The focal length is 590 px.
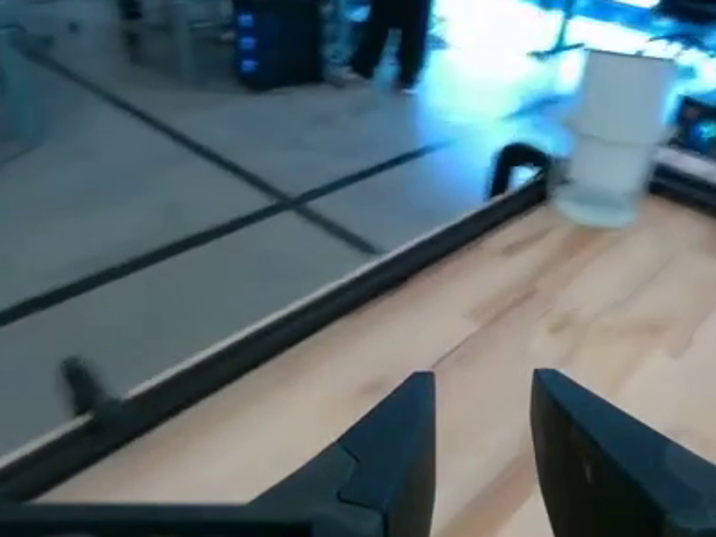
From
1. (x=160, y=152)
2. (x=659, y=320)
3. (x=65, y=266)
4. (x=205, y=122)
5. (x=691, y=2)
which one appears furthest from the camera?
(x=691, y=2)

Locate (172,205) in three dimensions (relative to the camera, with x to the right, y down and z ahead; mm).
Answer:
(-715, -245, 2426)

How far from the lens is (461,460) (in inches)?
16.14

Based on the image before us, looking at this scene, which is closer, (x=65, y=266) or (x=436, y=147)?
(x=65, y=266)

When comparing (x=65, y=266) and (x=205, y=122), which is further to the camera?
(x=205, y=122)

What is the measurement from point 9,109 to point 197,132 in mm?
803

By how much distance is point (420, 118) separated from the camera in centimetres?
328.9

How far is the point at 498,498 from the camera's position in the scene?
384mm

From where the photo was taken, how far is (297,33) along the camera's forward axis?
3.46 m

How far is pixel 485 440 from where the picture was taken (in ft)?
1.40

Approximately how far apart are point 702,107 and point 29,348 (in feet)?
8.29

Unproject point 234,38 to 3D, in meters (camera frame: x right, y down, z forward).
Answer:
(-0.674, -1.278, 3.440)

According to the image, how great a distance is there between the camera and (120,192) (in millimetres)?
2500

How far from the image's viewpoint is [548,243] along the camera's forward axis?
654 mm

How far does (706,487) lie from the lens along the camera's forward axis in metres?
0.06

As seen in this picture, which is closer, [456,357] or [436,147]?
[456,357]

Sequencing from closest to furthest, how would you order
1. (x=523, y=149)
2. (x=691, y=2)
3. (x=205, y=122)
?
(x=523, y=149) → (x=205, y=122) → (x=691, y=2)

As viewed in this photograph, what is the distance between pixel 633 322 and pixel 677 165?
1.343ft

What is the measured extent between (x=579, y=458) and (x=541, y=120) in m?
3.56

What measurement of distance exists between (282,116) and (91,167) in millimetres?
992

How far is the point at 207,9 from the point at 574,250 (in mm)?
3310

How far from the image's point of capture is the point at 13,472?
0.39m

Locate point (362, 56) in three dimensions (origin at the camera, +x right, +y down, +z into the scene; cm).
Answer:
(4.2, -129.5, 368.1)
